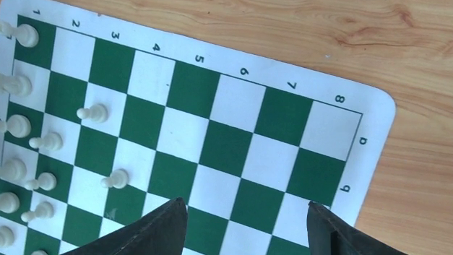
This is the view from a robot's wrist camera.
Looking down the gripper's axis, the fingertips are behind the board at (238, 131) by 9.7 centimetres.
The left-right offset of the board at (238, 131) with respect to the end effector is 0.9 centimetres to the left.
